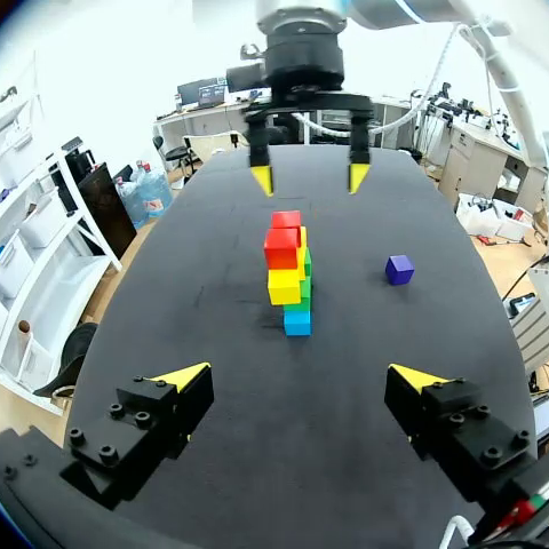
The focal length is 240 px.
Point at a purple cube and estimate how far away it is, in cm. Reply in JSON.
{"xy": [400, 269], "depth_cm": 31.6}
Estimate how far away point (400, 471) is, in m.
0.176
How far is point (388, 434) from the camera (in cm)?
20.7
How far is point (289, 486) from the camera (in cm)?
17.6
